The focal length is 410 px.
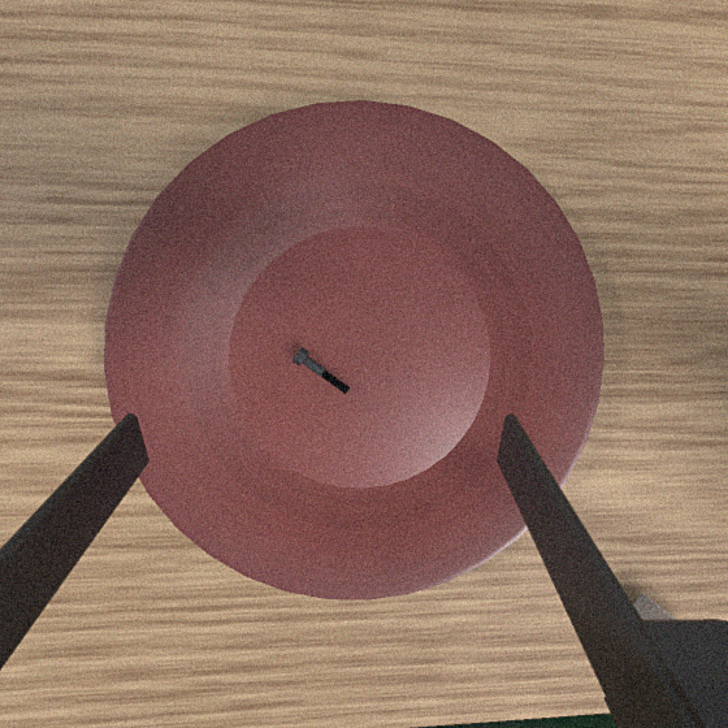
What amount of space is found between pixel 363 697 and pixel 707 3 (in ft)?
1.382

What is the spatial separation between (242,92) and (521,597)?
310mm

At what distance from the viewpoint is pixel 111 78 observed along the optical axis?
0.637 ft

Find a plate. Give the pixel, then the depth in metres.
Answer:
[381, 306], 0.211 metres

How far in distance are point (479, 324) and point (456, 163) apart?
0.079m

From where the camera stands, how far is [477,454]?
0.717 ft

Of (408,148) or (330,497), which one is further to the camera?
(330,497)

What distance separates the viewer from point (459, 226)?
0.205m

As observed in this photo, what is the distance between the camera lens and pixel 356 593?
20.5cm

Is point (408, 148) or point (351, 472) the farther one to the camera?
point (351, 472)

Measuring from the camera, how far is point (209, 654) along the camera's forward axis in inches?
8.89

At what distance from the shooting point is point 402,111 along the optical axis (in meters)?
0.184

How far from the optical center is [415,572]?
20.9 centimetres

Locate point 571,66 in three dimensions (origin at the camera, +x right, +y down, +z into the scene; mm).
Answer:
(107, -153, 210)

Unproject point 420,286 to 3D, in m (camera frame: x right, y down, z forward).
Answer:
(0.029, -0.040, 0.211)

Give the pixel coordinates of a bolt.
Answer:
(319, 369)

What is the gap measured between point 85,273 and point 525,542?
10.84 inches

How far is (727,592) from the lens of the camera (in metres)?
0.248
